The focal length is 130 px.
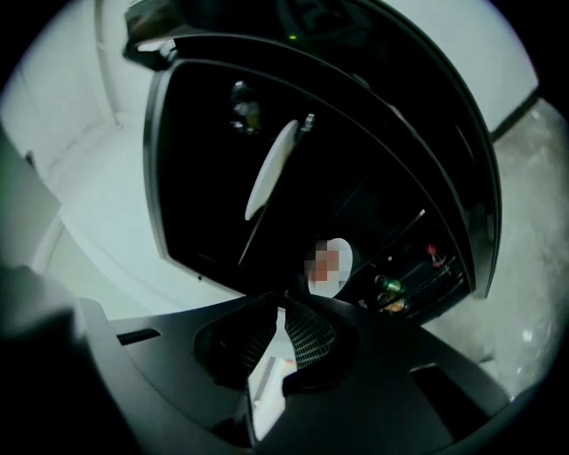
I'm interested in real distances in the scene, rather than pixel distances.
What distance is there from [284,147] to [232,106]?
82 millimetres

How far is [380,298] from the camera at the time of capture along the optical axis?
40.9 centimetres

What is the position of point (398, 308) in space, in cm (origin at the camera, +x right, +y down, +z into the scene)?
(44.0, 31.7, 37.1)

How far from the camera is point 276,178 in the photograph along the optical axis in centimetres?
13.7

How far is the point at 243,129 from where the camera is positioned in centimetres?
14.5

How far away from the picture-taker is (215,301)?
56.1 centimetres

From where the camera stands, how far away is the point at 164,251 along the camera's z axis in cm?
21.8

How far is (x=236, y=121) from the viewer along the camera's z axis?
0.442 feet

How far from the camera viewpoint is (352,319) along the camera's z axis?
5.6cm

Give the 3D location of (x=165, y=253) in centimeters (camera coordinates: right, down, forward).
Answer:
(-24.2, 5.7, 22.1)

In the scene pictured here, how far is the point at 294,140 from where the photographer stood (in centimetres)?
12.8

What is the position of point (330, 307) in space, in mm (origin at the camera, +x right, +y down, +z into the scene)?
(28, 50, 72)

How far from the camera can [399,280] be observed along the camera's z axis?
45.8 centimetres

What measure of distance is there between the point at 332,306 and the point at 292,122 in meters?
0.164

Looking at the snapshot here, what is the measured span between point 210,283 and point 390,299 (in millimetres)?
568
